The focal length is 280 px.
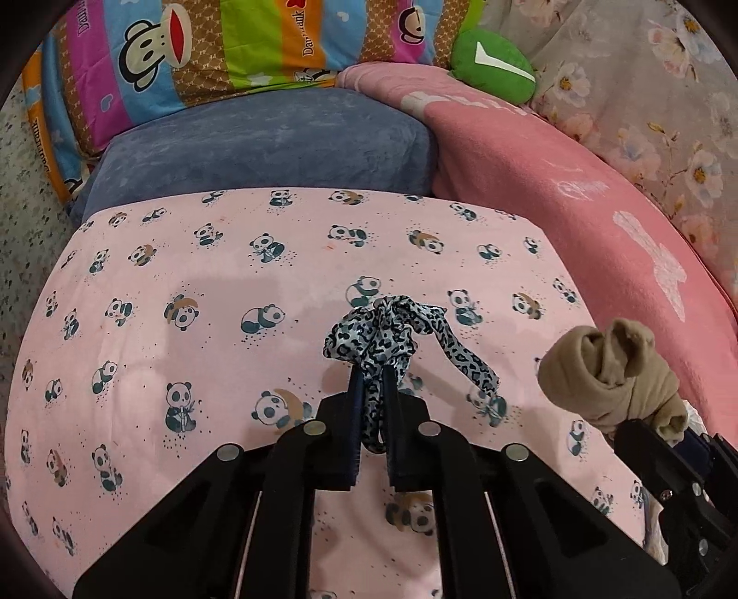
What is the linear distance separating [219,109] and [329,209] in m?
0.52

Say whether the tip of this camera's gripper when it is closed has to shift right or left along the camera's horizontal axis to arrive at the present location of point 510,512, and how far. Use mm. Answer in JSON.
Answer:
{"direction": "right", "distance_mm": 32}

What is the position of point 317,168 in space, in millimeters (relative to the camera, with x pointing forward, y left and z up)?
(436, 99, 226)

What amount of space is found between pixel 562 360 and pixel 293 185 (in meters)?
0.45

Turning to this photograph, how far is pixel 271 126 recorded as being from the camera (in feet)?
1.41

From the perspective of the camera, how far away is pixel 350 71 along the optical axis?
2.075 feet

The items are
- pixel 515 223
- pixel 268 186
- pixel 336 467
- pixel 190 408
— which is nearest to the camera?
pixel 336 467

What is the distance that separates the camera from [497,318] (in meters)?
0.23

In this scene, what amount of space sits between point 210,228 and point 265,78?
0.61 metres

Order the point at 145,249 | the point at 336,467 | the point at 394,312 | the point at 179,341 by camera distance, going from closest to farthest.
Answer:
the point at 336,467 < the point at 394,312 < the point at 179,341 < the point at 145,249

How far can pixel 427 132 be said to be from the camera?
525mm

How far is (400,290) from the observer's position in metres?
0.23

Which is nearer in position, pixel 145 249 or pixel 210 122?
pixel 145 249

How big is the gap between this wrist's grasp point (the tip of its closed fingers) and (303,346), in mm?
73

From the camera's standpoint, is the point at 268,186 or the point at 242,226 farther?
the point at 268,186

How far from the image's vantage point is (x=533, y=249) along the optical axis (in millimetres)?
300

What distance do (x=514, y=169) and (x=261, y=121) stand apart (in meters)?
0.47

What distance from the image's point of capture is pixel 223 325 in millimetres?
184

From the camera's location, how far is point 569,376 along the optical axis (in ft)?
0.28

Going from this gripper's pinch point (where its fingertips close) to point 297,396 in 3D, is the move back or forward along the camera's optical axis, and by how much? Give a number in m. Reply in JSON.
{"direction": "forward", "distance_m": 0.034}

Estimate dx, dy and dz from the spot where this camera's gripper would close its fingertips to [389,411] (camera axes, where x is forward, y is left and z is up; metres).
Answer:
(-0.046, -0.005, 0.000)

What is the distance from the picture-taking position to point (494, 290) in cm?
24.6

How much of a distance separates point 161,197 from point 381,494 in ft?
1.40

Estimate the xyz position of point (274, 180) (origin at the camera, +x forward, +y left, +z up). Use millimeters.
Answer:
(394, 157, 189)

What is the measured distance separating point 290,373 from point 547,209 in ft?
1.39

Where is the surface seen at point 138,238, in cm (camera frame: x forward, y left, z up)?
(22.0, 25.6, 6.8)

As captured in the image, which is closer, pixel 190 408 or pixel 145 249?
pixel 190 408
